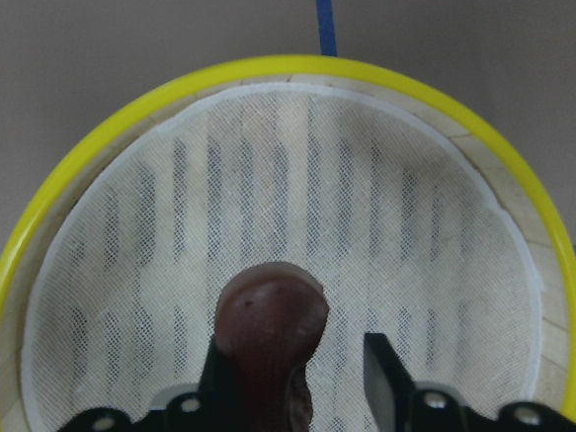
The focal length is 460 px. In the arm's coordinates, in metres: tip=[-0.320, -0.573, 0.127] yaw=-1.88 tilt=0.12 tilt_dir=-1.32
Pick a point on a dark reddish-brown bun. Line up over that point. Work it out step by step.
Dark reddish-brown bun: pixel (272, 318)
Where the gripper would land: (297, 360)
Gap right in the image ≈ -0.012 m
Gap up in the image ≈ 0.024 m
Image right, in the arm's axes = (cos(yaw), sin(yaw)) = (cos(-1.88), sin(-1.88)) = (-0.304, -0.953)
Image up, in the arm's axes = (-sin(yaw), cos(yaw)) = (0.953, -0.304)
Move = gap right × image right + gap up × image up = -0.012 × (-0.304, -0.953) + 0.024 × (0.953, -0.304) = (0.027, 0.004) m
Goal = tip + move = (-0.320, -0.573) + (0.027, 0.004) = (-0.293, -0.569) m
Length of the move = √(0.027² + 0.004²) = 0.027 m
Lined up before the move (within 0.02 m)? 0.027 ≥ 0.02, so no
